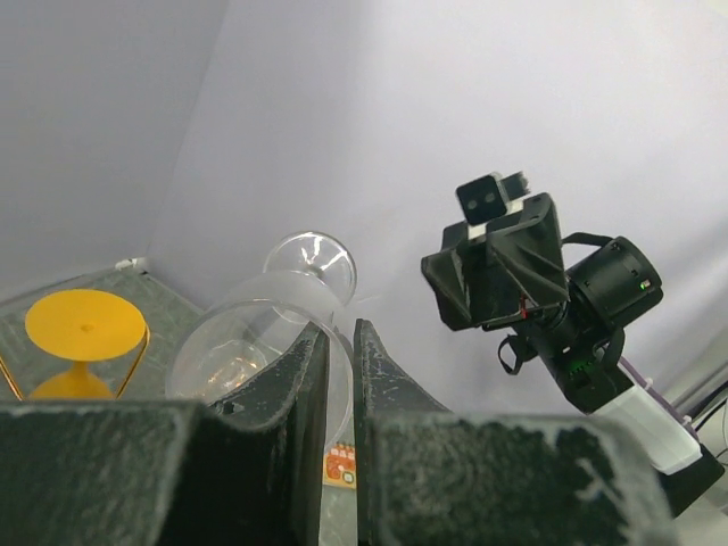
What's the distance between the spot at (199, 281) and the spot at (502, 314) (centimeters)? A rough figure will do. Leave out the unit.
77

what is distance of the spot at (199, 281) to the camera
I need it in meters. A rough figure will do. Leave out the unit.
0.96

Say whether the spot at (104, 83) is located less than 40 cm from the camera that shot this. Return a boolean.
false

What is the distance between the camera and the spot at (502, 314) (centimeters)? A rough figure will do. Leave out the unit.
34

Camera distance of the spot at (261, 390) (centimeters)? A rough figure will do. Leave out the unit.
9

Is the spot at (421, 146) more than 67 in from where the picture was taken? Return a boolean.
false

